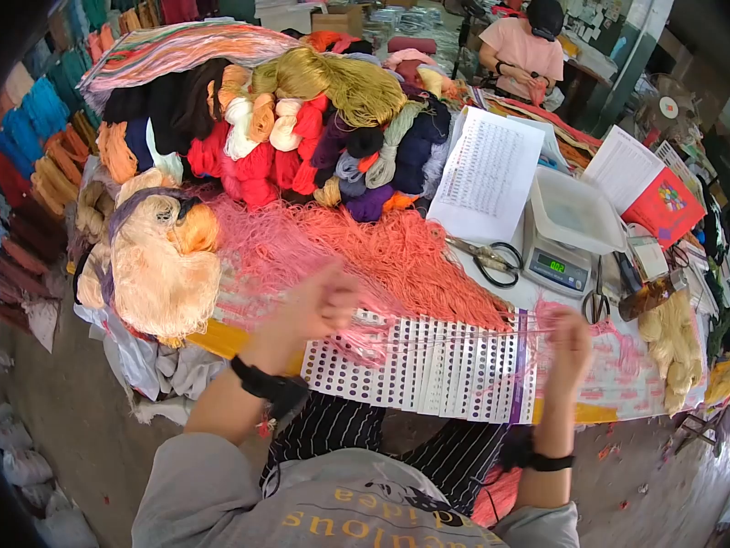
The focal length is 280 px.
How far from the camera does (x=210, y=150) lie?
1.646ft

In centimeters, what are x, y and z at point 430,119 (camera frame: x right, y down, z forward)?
(12.1, -29.7, 47.0)

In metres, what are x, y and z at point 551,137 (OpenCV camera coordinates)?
(0.684, -0.516, 0.786)

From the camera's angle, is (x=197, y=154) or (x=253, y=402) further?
(x=197, y=154)

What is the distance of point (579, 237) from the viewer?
1.764 ft

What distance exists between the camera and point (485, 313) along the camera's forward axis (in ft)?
1.698

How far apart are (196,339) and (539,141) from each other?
0.839 meters

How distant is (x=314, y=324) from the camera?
372 millimetres

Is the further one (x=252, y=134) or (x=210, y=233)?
(x=210, y=233)

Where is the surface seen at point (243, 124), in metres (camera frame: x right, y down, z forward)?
(-0.238, -0.286, 0.449)

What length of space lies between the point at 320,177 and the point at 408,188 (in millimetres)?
174

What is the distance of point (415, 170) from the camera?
511 millimetres

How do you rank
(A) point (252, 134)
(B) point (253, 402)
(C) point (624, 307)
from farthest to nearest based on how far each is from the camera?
(C) point (624, 307) > (A) point (252, 134) > (B) point (253, 402)

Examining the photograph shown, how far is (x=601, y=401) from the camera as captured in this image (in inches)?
17.08

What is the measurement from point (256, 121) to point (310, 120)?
0.106 m

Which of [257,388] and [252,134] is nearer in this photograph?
[257,388]

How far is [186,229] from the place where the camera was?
52.0 centimetres

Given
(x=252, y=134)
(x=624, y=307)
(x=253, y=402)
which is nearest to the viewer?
(x=253, y=402)

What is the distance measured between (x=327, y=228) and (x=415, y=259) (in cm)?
19.0

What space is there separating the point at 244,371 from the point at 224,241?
0.374 metres

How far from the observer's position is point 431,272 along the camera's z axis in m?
0.558

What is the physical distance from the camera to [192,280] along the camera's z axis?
1.763ft

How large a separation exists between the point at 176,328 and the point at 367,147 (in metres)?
0.522
